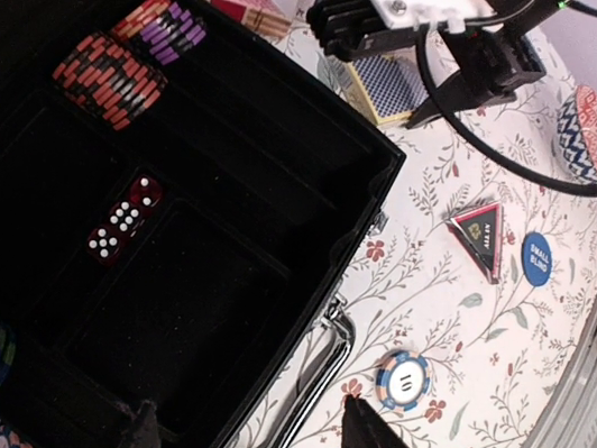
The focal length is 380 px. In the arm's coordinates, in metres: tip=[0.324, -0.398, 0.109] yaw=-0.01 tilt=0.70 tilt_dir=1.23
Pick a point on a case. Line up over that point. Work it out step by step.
Case: at (148, 355)
Where the gripper would land: (200, 363)
Gap right in the image ≈ -0.026 m
Gap up in the image ≈ 0.004 m
Image right, in the arm's axes = (cos(yaw), sin(yaw)) = (cos(-0.01), sin(-0.01)) = (1.000, -0.010)
Image up, in the arm's axes = (-sin(yaw), cos(yaw)) = (0.010, 1.000)
Move = gap right × image right + gap up × image up = -0.026 × (1.000, -0.010) + 0.004 × (0.010, 1.000) = (-0.026, 0.004) m
Goal = tip + move = (0.324, -0.398) + (-0.026, 0.004) = (0.298, -0.394) m
Distance to move = √((-0.026)² + 0.004²) = 0.026 m
Already lined up (within 0.02 m)? 0.026 ≥ 0.02, so no
